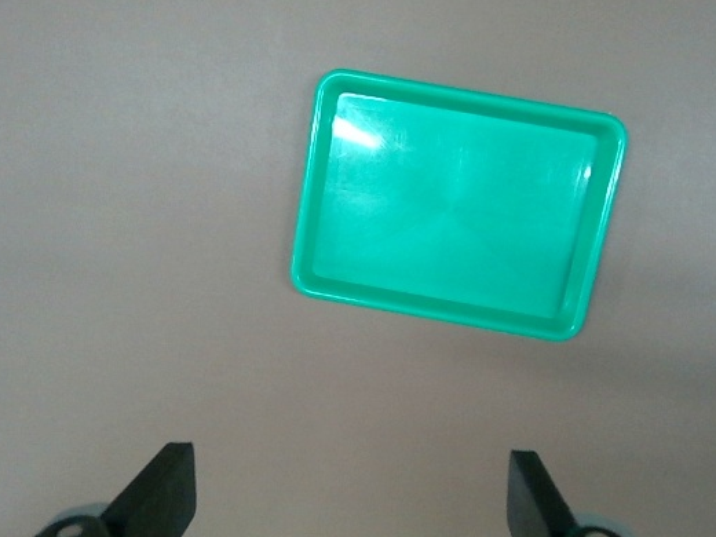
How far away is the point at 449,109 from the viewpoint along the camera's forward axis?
1.922 ft

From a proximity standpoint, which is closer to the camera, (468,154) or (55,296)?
(468,154)

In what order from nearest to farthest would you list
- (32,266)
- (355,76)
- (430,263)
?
(355,76) → (430,263) → (32,266)

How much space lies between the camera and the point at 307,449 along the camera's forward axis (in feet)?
2.207

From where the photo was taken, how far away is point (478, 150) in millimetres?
591

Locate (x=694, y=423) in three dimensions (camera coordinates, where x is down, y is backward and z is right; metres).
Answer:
(0.188, -0.617, 0.407)

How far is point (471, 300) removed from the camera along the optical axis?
2.033 feet

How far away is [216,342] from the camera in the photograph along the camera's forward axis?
661 mm

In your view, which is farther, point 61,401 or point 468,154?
point 61,401

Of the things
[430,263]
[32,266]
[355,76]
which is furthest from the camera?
[32,266]

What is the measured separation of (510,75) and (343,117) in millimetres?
188

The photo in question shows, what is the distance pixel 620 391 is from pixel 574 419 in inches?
2.49

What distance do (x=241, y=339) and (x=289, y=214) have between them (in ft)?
0.543

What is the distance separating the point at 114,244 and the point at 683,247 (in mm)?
665

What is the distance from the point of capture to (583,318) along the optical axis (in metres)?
0.585

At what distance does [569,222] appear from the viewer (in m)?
0.593

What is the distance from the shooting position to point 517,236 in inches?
23.69

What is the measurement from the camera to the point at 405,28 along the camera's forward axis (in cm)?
58.0

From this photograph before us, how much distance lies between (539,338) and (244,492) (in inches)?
16.66

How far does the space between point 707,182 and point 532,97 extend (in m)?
0.218

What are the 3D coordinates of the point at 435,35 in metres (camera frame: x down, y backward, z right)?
(-0.253, -0.578, 0.085)

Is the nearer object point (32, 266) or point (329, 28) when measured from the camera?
point (329, 28)

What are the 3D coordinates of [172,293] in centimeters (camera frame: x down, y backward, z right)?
(3.1, -65.7, -22.3)
